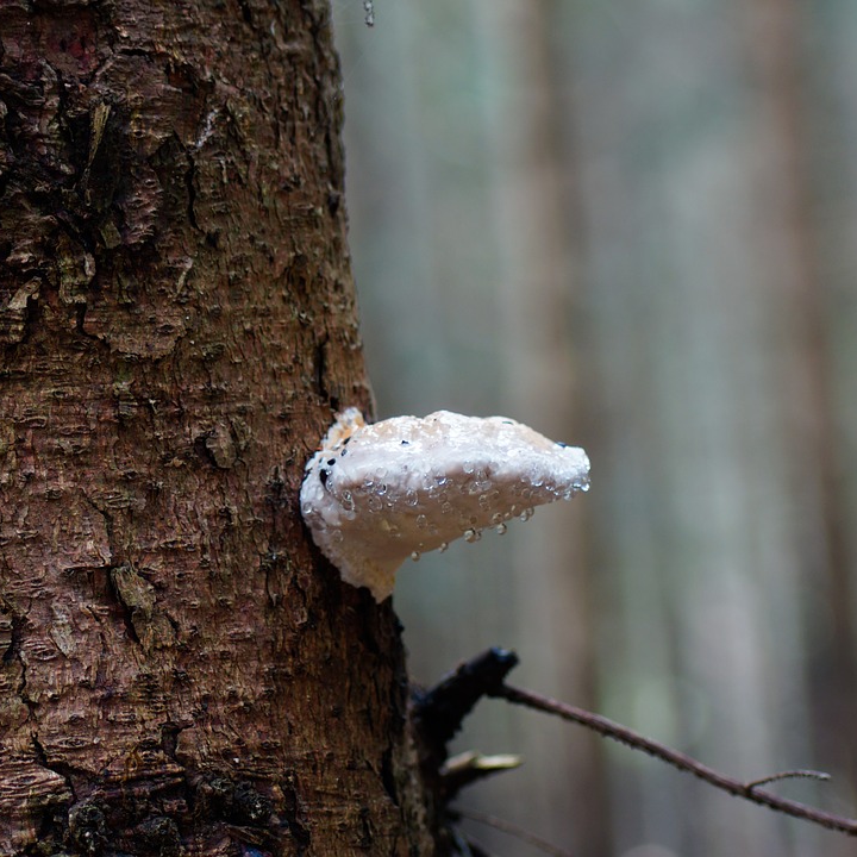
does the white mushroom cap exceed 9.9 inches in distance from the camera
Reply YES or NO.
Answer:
YES
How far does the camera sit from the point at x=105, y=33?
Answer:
About 13.0 inches
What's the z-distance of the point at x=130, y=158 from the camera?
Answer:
About 13.1 inches
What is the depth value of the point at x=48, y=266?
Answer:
About 12.6 inches
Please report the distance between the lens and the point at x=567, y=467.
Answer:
About 13.2 inches
